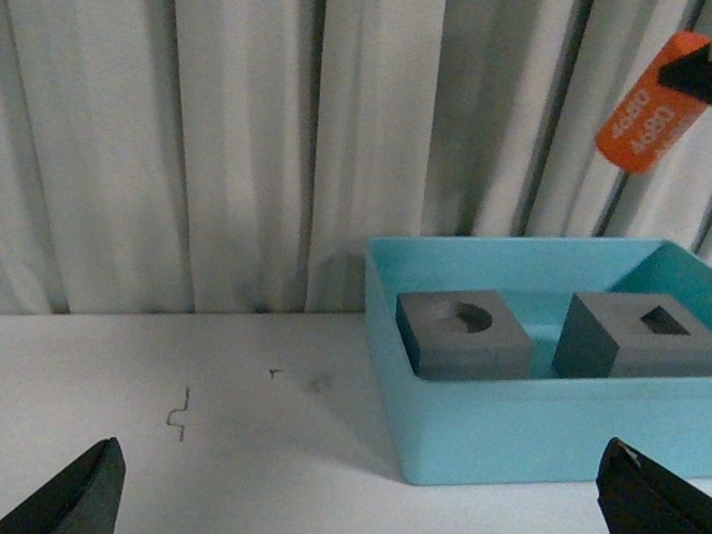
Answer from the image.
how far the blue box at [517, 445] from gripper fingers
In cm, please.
Around 35.1 cm, I'd say.
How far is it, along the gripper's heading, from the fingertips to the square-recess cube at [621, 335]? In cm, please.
31.4 cm ahead.
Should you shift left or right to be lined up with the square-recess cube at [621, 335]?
That's right.
